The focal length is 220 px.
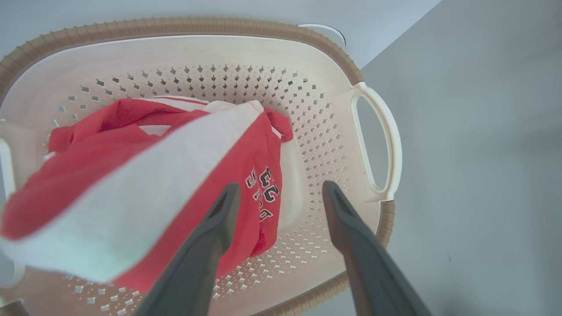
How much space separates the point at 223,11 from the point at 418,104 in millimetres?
443

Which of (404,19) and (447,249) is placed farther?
(447,249)

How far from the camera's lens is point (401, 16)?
193mm

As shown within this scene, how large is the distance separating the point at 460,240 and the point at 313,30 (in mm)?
492

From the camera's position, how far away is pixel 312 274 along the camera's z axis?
22.0cm

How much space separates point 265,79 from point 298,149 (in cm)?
12.0

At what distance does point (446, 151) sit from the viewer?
0.45m

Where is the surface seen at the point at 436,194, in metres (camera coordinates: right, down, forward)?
(0.310, 0.085, 0.419)

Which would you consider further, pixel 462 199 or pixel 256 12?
pixel 462 199

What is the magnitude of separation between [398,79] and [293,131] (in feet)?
0.98

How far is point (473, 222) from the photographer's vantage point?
1.401 ft

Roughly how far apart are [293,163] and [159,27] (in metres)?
0.23

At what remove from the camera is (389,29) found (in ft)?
0.69

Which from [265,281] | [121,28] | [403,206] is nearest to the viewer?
[121,28]

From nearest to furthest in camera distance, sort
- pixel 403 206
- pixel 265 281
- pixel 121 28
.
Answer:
pixel 121 28
pixel 265 281
pixel 403 206

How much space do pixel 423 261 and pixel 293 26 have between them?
0.45 meters

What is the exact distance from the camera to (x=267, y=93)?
249 millimetres

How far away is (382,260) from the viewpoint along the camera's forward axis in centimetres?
6.2

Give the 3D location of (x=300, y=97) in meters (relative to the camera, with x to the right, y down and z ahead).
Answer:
(0.023, -0.064, 0.249)

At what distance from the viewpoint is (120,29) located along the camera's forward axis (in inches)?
5.92

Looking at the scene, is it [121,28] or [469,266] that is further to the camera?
[469,266]

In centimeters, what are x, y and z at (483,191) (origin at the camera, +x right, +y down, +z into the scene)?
(43.8, 8.5, 44.6)

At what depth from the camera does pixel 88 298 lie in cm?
17.0
